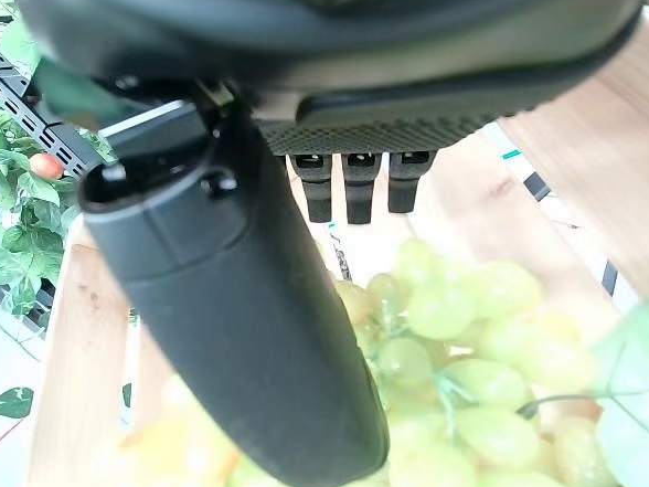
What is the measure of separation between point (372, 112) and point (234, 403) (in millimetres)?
67

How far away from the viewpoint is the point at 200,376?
6.8cm

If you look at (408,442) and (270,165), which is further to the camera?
(408,442)

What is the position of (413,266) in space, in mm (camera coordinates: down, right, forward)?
(10, 38, 144)

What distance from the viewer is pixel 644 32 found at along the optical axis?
0.13 metres

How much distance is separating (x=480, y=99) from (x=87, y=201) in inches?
2.80

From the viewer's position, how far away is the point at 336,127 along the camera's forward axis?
0.240 feet

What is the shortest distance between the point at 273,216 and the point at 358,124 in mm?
28

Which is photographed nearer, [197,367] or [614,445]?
[197,367]

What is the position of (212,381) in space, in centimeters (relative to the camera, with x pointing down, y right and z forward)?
(2.8, -2.3, 6.9)

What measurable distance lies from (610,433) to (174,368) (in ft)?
0.55

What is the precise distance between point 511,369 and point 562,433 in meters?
0.04

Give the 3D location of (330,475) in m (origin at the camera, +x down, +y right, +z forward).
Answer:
(0.062, 0.002, 0.090)

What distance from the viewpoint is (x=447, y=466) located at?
122mm

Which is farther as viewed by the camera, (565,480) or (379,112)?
(565,480)

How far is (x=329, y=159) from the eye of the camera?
0.427 feet

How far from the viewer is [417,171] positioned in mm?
130

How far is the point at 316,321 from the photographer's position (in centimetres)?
7.0

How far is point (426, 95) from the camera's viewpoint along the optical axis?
0.06 meters

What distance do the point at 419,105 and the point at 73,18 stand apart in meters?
0.06

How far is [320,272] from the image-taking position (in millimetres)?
73
